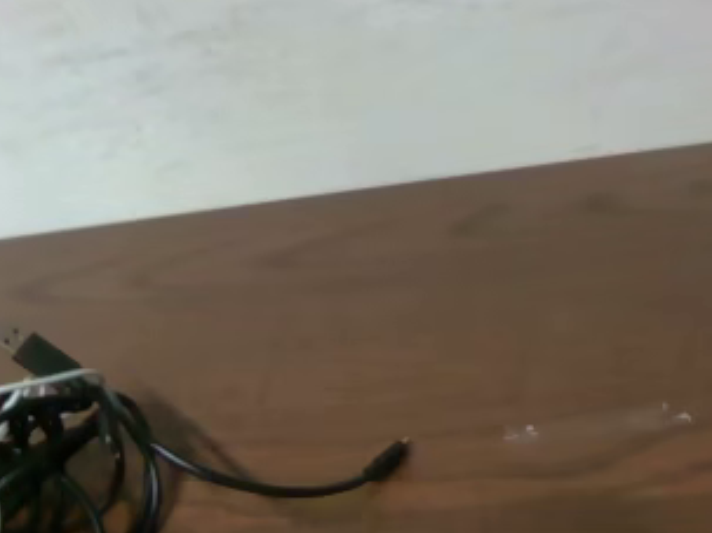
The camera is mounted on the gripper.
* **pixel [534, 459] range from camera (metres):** 0.332
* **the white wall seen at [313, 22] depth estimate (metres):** 0.570
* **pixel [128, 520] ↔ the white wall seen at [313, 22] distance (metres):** 0.380
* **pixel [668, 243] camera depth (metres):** 0.468
